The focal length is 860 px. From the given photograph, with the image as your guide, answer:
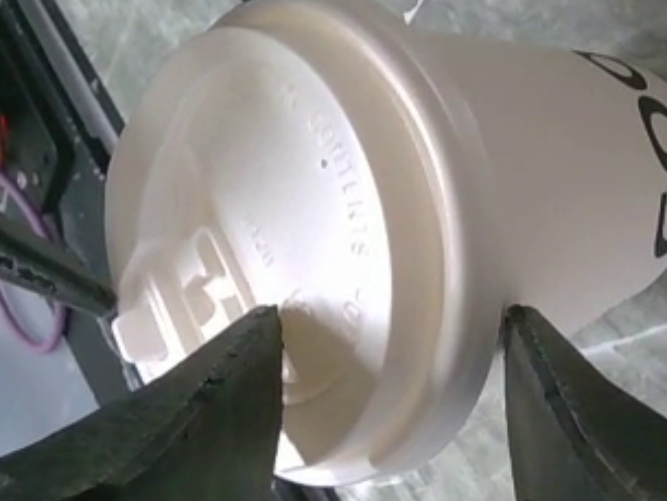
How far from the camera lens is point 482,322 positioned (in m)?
0.132

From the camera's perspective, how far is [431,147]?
0.409 ft

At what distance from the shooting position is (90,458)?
0.279 feet

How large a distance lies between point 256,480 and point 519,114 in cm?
7.5

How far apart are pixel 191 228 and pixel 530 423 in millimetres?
76

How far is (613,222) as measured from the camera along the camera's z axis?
16.5 cm

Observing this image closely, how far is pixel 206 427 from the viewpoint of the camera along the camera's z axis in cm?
10.0

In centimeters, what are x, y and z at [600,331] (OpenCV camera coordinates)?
(7.7, 2.3, 24.2)

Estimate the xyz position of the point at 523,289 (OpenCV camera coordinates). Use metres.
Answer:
(0.032, 0.007, 0.142)

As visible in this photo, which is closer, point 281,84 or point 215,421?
point 215,421

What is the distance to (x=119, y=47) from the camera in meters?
0.430

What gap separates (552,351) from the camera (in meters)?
0.116

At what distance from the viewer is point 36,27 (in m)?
0.502

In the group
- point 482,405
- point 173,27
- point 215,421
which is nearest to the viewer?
point 215,421

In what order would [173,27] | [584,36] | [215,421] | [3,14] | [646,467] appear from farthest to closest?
[3,14] → [173,27] → [584,36] → [215,421] → [646,467]

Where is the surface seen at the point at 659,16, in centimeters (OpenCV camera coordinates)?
(8.3, -5.9, 20.9)

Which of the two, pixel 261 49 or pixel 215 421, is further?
pixel 261 49

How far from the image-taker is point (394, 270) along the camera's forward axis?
0.410 feet

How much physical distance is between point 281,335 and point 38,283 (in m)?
0.049

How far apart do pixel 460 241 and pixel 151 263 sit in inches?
2.69

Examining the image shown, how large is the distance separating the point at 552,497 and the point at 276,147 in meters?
0.072

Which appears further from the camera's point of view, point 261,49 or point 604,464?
point 261,49
